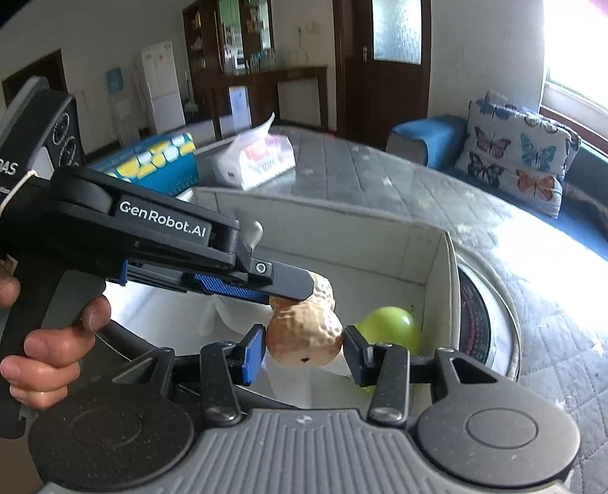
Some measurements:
I'd like to know which is nearer the camera: the open white box located at (441, 258) or the tissue pack located at (258, 160). -> The open white box
Tell me how far into the scene the tan peanut-shaped toy located at (308, 331) sits, measured from the camera. -> 12.5 cm
Along the viewing direction, how far away is the blue-yellow box located at (160, 160)? -> 38.7 cm
How far back from the lens is the round metal tray located at (502, 323)? -> 22.7 cm
So how much further back is the grey quilted table located at (380, 171) than the green ball located at (391, 327), then? -> 29.1 cm
Camera-to-pixel (105, 222) range? -> 7.7 cm
